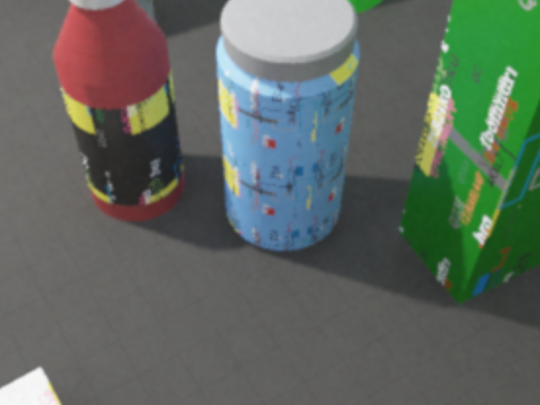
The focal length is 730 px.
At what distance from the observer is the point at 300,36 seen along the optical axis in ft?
1.103

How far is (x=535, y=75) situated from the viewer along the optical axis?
0.963 ft

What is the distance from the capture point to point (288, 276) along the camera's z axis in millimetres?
425

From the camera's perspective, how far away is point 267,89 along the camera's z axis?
1.115 feet

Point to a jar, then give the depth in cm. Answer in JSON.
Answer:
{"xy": [286, 108], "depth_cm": 34.4}

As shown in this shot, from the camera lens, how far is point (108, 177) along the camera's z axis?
42.1 cm

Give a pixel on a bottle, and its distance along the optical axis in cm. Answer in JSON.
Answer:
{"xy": [118, 90], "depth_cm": 37.1}
